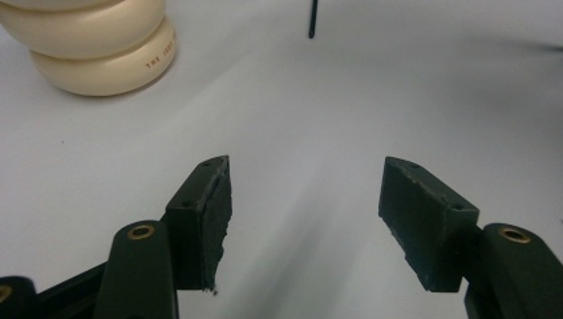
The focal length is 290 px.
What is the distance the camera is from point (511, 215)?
0.186 metres

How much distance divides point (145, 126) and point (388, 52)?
8.85 inches

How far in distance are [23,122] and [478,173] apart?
325 mm

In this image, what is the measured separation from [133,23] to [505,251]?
8.62 inches

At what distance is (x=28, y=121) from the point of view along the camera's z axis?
0.204 meters

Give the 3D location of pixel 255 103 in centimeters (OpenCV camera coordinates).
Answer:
(-2.1, -4.5, 22.7)

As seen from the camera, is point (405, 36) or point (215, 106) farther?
point (405, 36)

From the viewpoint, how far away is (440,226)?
0.071m

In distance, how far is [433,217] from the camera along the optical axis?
0.242 ft

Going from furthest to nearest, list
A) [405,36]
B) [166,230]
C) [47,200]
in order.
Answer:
[405,36]
[47,200]
[166,230]

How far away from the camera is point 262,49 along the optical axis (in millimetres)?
263

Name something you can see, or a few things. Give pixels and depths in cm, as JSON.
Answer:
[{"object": "thin dark stick", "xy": [312, 20], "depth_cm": 29.3}, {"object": "cup", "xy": [93, 47], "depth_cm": 18.1}]

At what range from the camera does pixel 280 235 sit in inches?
6.68

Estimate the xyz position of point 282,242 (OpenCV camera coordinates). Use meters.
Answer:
(0.000, 0.048, 0.168)

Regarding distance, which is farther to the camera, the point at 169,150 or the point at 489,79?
the point at 489,79

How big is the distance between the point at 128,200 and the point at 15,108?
0.123 m

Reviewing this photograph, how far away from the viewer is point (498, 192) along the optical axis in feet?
0.643

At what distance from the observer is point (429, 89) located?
0.248m
